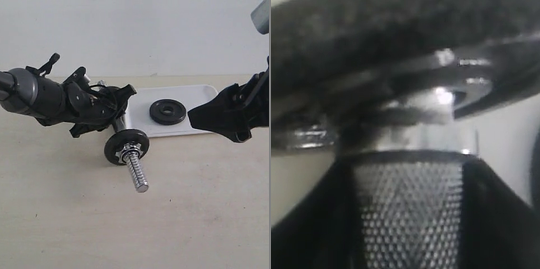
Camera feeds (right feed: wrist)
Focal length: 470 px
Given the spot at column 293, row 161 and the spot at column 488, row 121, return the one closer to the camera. spot at column 293, row 161
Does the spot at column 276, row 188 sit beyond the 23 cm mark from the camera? No
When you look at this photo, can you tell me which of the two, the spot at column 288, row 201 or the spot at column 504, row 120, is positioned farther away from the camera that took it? spot at column 504, row 120
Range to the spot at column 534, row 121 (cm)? 19.3
